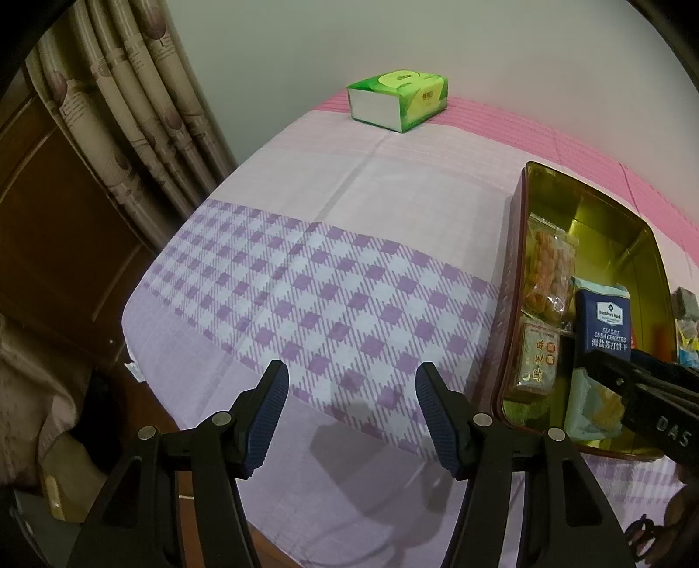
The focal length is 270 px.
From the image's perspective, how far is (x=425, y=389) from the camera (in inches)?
3.90

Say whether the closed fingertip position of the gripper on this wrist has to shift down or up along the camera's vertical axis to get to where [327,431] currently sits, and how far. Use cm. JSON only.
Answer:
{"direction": "down", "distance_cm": 5.3}

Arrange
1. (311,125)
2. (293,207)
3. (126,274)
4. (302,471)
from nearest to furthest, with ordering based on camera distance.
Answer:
(302,471), (293,207), (311,125), (126,274)

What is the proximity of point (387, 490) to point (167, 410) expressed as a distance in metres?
0.182

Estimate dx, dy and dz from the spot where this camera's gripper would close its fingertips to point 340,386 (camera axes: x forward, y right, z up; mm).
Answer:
(37, -6, -25)

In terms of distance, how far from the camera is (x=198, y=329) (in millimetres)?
204

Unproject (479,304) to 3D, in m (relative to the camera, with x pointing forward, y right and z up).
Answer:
(0.182, 0.096, -0.008)

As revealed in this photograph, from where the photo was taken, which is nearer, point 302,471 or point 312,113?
point 302,471

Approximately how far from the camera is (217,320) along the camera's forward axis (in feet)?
0.673

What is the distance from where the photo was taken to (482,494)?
0.044m

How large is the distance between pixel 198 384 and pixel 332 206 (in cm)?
19.9

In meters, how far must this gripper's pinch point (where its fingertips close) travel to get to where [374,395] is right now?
0.046

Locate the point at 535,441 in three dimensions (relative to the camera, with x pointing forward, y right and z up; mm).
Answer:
(61, 60, -48)

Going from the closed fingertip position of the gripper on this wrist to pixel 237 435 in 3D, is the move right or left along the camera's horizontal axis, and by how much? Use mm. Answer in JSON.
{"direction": "left", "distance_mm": 33}

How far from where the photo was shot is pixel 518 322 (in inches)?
4.96

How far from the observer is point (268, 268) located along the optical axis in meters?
0.223

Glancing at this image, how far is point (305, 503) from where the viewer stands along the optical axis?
0.131 m

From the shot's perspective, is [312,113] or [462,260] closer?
[462,260]

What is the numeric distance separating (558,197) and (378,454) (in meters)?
0.282

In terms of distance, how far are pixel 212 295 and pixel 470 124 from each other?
411mm

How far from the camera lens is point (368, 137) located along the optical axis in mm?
313

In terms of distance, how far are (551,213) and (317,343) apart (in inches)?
10.27

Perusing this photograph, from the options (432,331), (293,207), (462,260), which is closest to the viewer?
(432,331)

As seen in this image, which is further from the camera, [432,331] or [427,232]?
[427,232]

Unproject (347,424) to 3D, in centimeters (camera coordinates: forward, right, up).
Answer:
(15.5, -0.2, -8.2)

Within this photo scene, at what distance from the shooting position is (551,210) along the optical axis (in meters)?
0.212

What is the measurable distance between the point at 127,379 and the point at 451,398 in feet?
3.842
